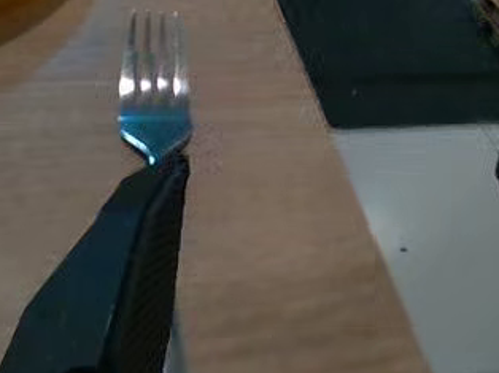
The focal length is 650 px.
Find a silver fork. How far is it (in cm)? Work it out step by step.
Position in the image: (154, 123)
Endpoints: (119, 88), (188, 88)
Size in pixels = 188 - 119 = 69 px
Physical size ≈ 2.0 cm
Depth = focal length · physical size / size in pixels = 650 · 2.0 / 69 = 18.8 cm
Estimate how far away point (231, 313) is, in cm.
14.3
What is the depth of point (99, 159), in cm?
17.3
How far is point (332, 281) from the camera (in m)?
0.157
